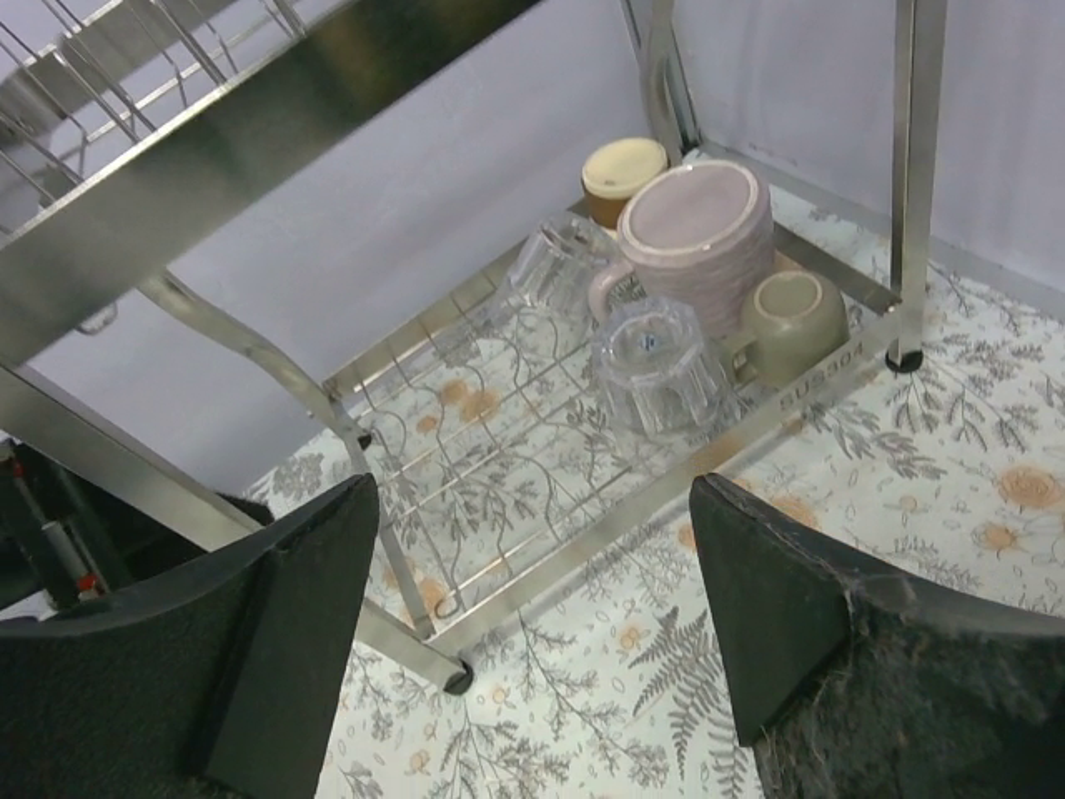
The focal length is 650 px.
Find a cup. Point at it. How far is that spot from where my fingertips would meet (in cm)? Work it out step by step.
Where the fingertips would meet: at (535, 488), depth ≈ 14.9 cm
Cup: at (792, 315), depth ≈ 39.1 cm
Ahead = object depth - fingertip depth = 39.1 - 14.9 = 24.2 cm
Right of the fingertips ≈ 15.4 cm
Down from the fingertips ≈ -7.4 cm
Straight-line distance = √(ahead² + right² + down²) = √(24.2² + 15.4² + (-7.4)²) = 29.6 cm
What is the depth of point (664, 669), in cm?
40.1
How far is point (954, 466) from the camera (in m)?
0.402
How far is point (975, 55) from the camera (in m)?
0.396
